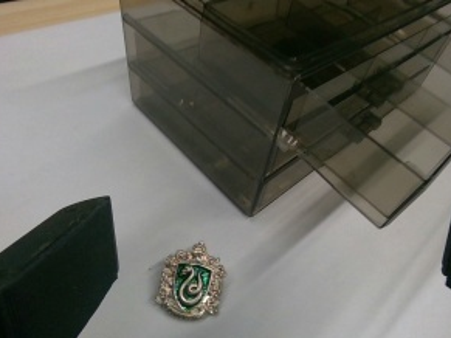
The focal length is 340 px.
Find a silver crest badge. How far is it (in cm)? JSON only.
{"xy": [192, 275], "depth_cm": 17.7}
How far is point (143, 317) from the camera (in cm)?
17.3
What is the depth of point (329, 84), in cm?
16.7
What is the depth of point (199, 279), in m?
0.177
